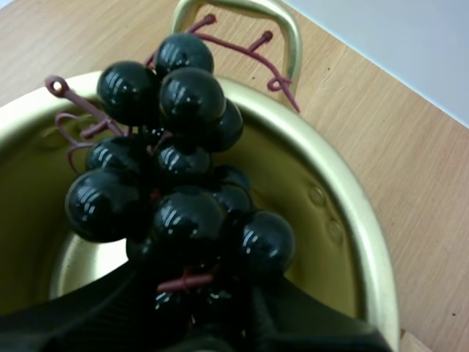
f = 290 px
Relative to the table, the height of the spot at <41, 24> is 0 millimeters.
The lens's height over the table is 168 millimeters.
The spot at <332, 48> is 0 millimeters above the table.
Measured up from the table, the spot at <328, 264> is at 56 millimeters.
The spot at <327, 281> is 52 millimeters above the table.
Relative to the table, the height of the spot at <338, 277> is 61 millimeters.
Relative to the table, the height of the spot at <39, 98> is 69 millimeters.
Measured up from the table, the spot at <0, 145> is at 68 millimeters.
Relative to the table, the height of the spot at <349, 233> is 72 millimeters.
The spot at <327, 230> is 61 millimeters above the table.
